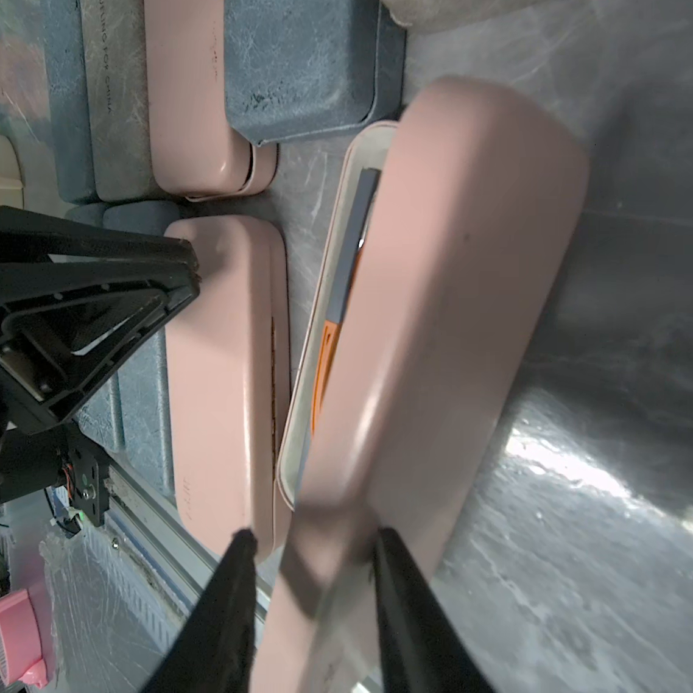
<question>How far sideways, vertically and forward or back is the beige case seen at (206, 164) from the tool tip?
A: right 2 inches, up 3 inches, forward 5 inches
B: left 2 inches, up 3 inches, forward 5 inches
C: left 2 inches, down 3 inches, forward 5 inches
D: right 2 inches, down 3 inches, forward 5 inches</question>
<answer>B</answer>
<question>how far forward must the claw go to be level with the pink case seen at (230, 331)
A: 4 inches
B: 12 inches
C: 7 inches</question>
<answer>A</answer>
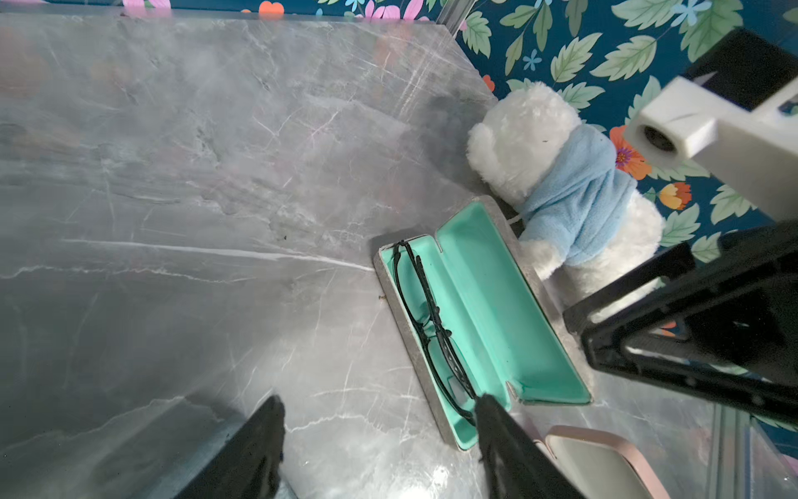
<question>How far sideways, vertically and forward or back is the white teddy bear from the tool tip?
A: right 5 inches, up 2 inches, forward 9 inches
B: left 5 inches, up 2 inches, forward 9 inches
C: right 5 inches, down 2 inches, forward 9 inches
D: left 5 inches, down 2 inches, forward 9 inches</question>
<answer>A</answer>
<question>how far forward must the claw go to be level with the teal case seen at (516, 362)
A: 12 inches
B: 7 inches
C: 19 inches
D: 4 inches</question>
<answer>D</answer>
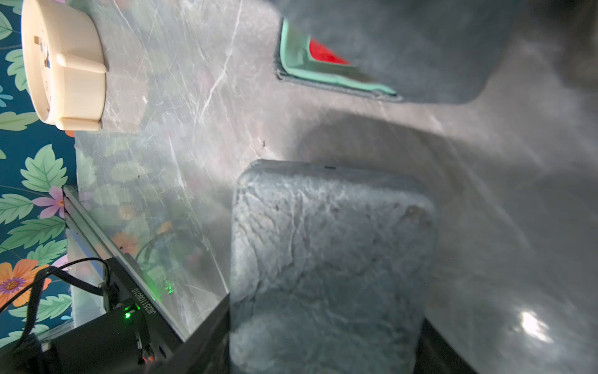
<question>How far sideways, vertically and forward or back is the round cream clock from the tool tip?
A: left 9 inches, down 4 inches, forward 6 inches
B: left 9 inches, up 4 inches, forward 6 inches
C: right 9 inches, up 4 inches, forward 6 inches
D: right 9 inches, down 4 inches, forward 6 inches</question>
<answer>B</answer>
